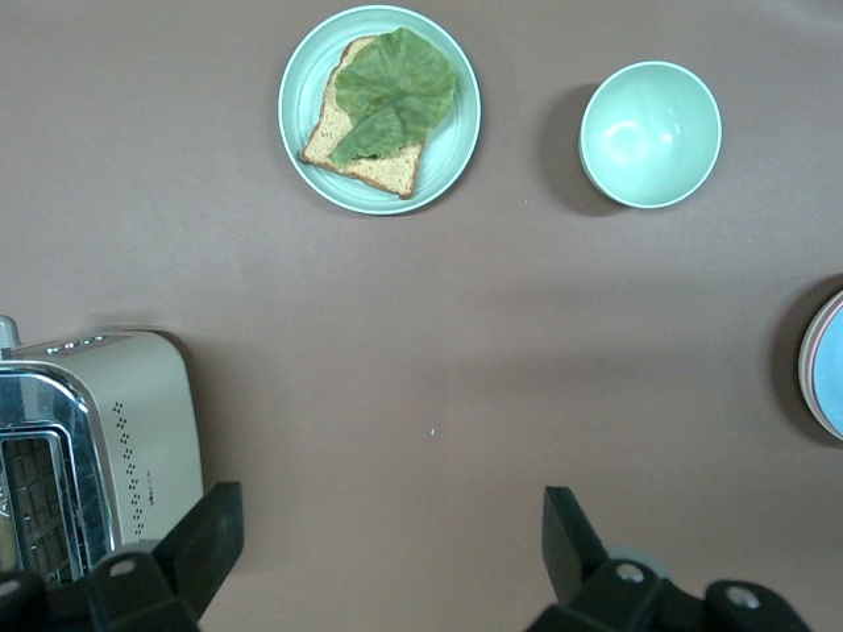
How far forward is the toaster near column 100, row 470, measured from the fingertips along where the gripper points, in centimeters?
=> 21.2 centimeters
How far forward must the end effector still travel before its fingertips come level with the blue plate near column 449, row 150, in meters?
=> 0.373 meters
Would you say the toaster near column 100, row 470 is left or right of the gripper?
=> Left
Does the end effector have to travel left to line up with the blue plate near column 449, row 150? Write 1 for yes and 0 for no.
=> 0
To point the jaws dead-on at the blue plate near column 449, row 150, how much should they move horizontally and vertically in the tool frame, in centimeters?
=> 3.4 centimeters to the right / 20.4 centimeters up
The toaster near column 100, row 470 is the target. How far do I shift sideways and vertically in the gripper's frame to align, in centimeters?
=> 23.6 centimeters to the left / 6.9 centimeters down
